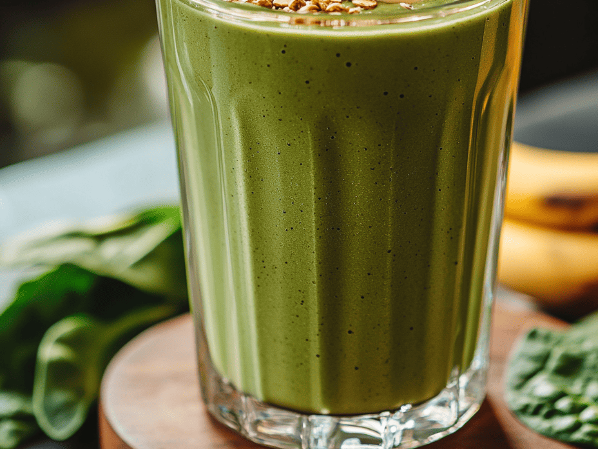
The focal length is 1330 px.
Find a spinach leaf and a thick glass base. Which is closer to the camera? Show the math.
Spinach leaf: at (80, 365), depth: about 35.9 cm
Thick glass base: at (348, 426), depth: about 32.4 cm
Depths: 32.4 < 35.9
Closer to the camera: thick glass base
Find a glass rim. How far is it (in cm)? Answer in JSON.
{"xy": [337, 17], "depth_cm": 26.9}
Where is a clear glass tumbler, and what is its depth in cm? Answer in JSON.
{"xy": [343, 189], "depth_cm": 29.1}
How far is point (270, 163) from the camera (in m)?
0.291
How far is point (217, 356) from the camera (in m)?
0.337
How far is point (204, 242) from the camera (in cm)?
32.2
